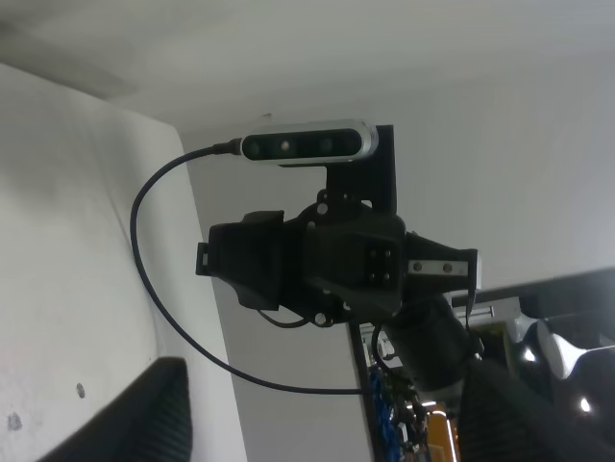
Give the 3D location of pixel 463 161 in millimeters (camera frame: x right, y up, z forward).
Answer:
(204, 97, 788)

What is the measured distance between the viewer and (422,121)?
773 mm

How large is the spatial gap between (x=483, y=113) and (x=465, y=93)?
0.036 m

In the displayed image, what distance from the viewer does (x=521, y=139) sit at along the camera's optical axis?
789 millimetres

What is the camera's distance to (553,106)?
784 mm

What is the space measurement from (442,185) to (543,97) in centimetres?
17.4

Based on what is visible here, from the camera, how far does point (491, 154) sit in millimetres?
789

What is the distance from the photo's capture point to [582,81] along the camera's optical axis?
0.781 metres

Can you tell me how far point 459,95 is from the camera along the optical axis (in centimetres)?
77.0

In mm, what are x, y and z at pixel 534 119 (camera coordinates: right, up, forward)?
(298, 152, 785)

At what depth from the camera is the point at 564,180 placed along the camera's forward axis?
80.1 centimetres

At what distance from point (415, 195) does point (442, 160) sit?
0.194 feet

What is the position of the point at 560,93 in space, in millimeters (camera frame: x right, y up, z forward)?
(330, 185, 782)

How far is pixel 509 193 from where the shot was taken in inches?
31.41

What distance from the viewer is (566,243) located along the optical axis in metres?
0.810
